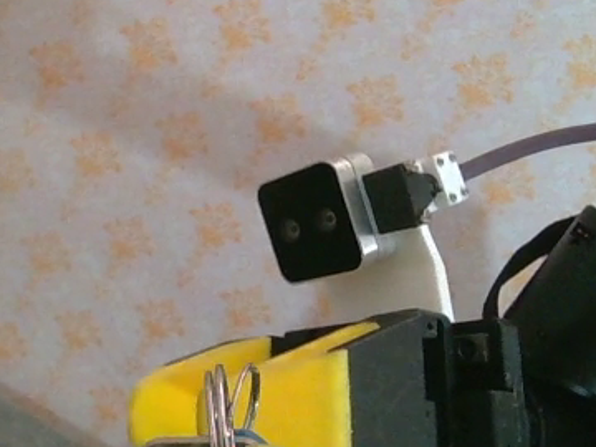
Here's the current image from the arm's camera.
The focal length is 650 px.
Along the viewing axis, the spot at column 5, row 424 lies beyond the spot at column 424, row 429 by 45.5 cm.
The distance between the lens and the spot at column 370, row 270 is 24.7 cm.
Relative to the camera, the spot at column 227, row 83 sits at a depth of 62.2 cm.
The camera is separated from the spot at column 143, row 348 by 70.0 cm.
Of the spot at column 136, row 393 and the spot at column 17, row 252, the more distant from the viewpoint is the spot at column 17, row 252.
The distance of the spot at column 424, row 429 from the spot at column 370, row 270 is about 7.4 cm.
